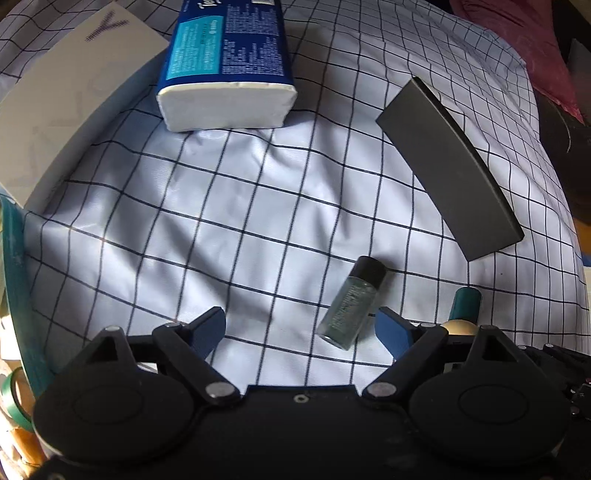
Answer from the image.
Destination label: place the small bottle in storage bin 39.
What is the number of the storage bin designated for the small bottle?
Bin 39
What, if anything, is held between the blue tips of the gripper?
Nothing; the gripper is empty.
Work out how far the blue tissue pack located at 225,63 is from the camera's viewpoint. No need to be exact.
156 millimetres
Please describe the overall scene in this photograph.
A black gripper with two blue-tipped fingers is positioned above a white cloth with a dark grid pattern. On the cloth are a small clear bottle with a black cap, a dark grey curved box, a blue and white package and a large pale box. A reddish-pink fabric is visible in the upper right corner.
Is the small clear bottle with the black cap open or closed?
The small bottle is closed, with its black cap in place.
